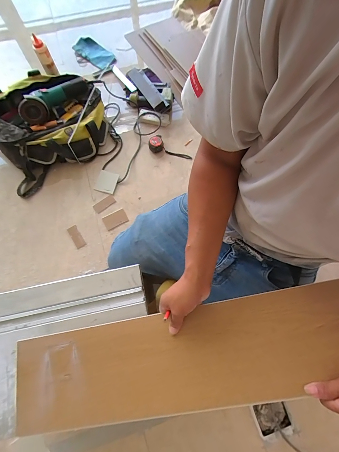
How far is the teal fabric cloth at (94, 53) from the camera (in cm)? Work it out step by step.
Opposite edges: (77, 40), (112, 65)
Real span ≈ 22.1 cm
Span in pixels = √((112 - 77)² + (65 - 40)²) = 43 px
Focal length ≈ 230 px
Distance = focal length · real span / span in pixels = 230 · 22.1 / 43 = 118.2 cm
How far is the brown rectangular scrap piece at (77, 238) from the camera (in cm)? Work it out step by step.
Opposite edges: (70, 226), (82, 247)
Real span ≈ 9.2 cm
Span in pixels = √((82 - 70)² + (247 - 226)²) = 24 px
Distance = focal length · real span / span in pixels = 230 · 9.2 / 24 = 88.2 cm
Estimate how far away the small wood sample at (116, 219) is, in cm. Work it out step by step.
Opposite edges: (104, 225), (126, 213)
Real span ≈ 9.7 cm
Span in pixels = √((126 - 104)² + (225 - 213)²) = 25 px
Distance = focal length · real span / span in pixels = 230 · 9.7 / 25 = 89.2 cm
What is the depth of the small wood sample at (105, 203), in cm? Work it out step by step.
Opposite edges: (94, 210), (113, 197)
Real span ≈ 9.5 cm
Span in pixels = √((113 - 94)² + (210 - 197)²) = 23 px
Distance = focal length · real span / span in pixels = 230 · 9.5 / 23 = 95.0 cm
